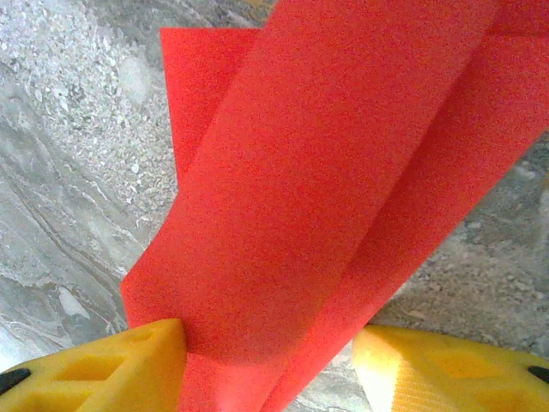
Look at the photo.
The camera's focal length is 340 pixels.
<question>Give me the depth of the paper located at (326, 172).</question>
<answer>roughly 6.5 cm</answer>
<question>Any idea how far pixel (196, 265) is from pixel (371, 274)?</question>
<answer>roughly 4.3 cm</answer>
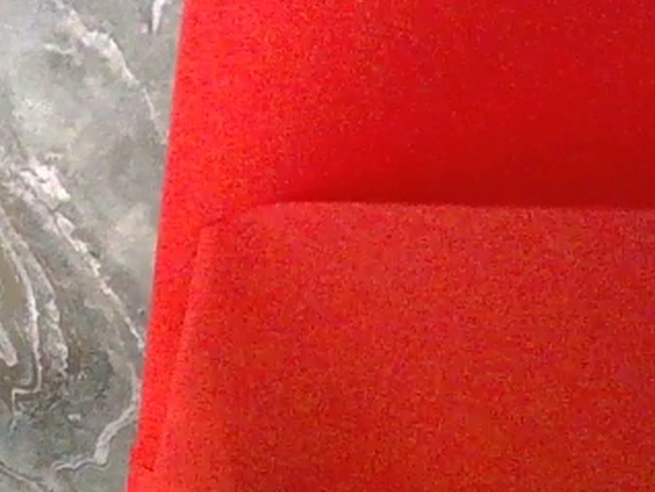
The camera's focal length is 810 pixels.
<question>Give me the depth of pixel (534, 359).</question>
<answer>roughly 6.6 cm</answer>
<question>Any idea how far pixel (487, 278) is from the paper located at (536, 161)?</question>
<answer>roughly 1.0 cm</answer>
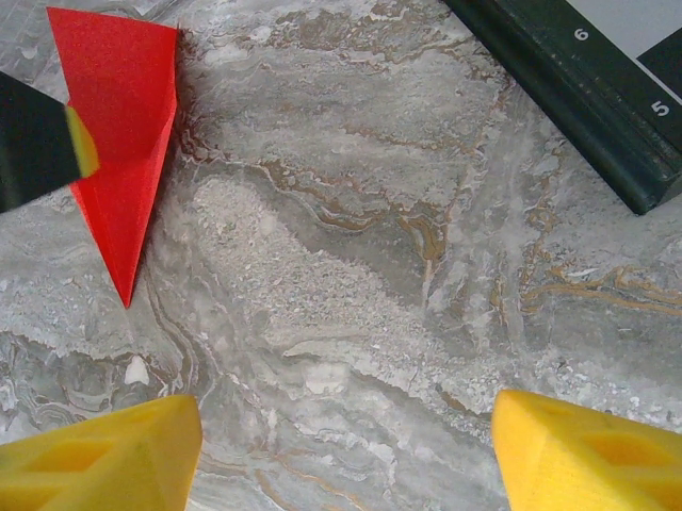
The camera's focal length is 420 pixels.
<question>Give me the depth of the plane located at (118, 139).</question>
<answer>roughly 28.0 cm</answer>
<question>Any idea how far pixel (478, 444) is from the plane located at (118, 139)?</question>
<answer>roughly 28.3 cm</answer>
